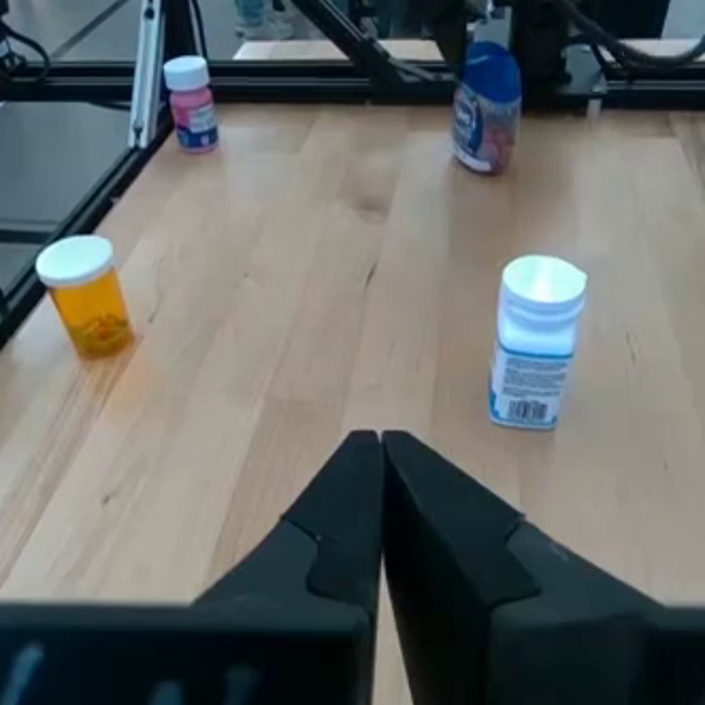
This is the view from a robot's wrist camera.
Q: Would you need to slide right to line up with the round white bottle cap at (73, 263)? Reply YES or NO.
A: NO
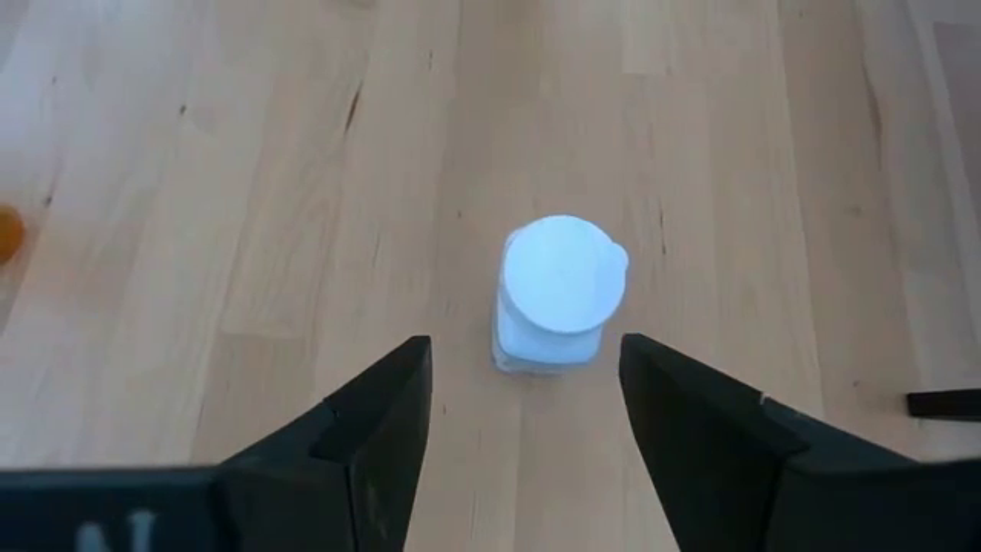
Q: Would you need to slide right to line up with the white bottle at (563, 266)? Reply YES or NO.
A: YES
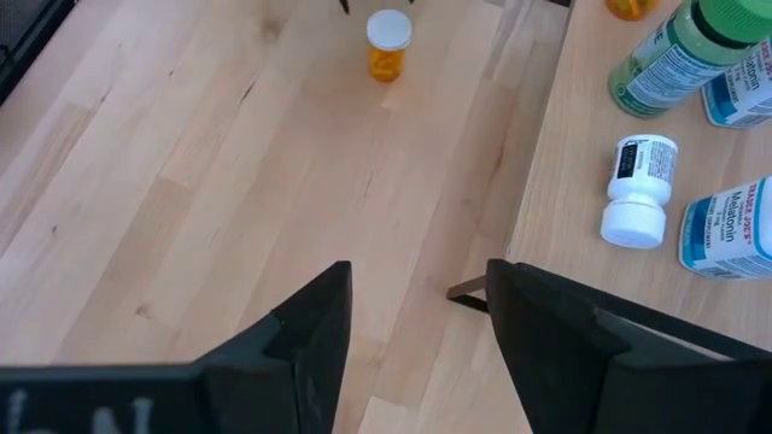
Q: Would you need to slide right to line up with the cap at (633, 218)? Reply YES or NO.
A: YES
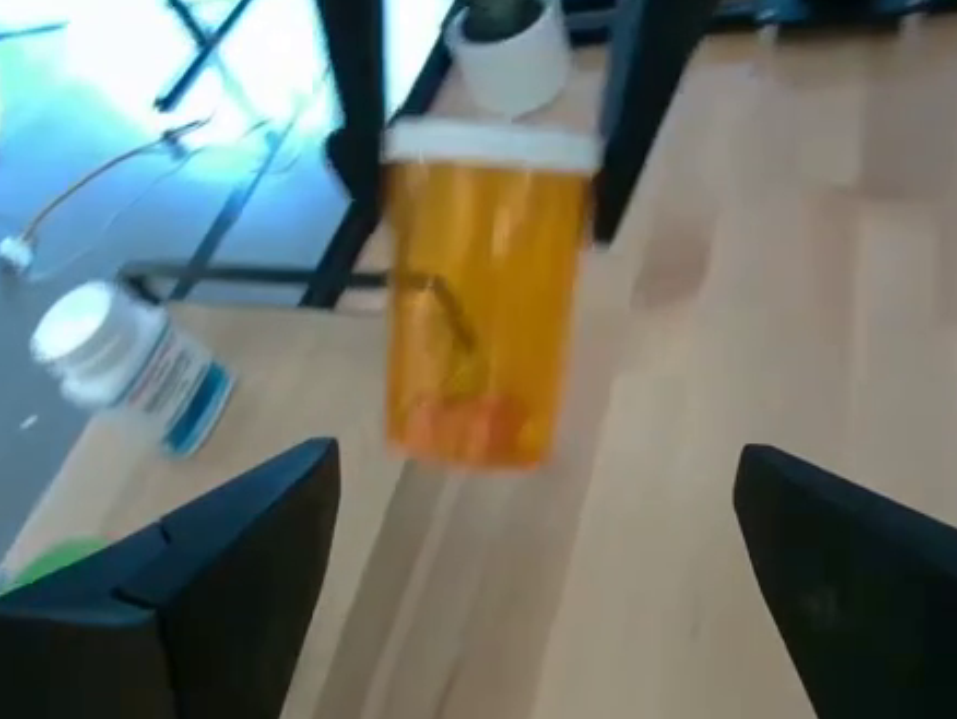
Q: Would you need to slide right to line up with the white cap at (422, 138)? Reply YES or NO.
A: NO
